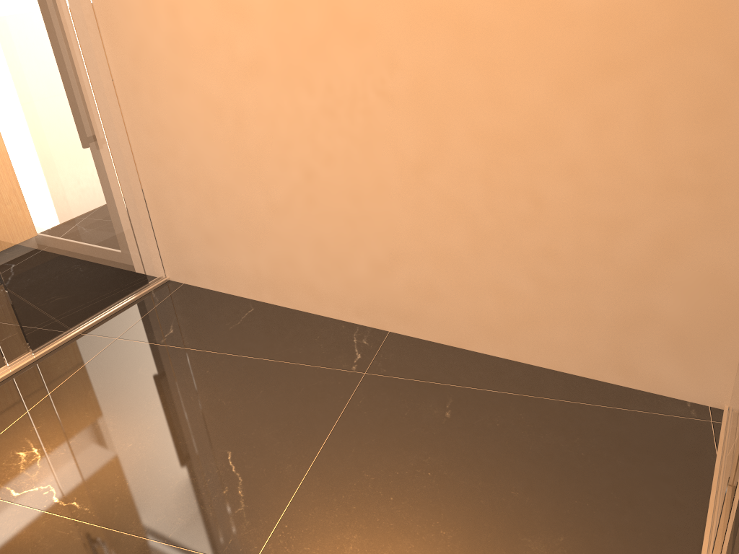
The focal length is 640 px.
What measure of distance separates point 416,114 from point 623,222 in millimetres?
858

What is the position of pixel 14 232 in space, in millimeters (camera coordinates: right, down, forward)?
(-1617, -202, 2911)

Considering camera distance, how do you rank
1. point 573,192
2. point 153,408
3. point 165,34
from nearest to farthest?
point 573,192
point 153,408
point 165,34

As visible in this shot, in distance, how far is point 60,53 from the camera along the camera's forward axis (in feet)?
9.72

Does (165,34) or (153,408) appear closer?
(153,408)

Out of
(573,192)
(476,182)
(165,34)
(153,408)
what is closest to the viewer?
(573,192)

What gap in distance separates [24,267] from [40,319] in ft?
0.89

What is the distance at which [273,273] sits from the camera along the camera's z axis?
327 centimetres

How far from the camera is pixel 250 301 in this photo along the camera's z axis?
3428 millimetres

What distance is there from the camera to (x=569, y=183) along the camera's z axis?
7.44ft

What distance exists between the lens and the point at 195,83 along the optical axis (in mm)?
2958

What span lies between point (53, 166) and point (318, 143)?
1302mm

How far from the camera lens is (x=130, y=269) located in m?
3.51

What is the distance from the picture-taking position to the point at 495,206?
2.46m

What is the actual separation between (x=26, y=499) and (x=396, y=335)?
1.61m

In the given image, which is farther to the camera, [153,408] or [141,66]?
[141,66]

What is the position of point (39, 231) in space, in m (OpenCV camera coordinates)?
(-1.55, -0.22, 3.01)

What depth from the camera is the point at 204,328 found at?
322cm

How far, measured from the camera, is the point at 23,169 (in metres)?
2.90

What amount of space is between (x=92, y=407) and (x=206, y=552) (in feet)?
3.37

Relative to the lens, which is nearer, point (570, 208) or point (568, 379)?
point (570, 208)

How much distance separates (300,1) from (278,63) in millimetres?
279

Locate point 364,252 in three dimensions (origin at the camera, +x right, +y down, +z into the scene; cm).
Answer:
(-2, -11, 290)
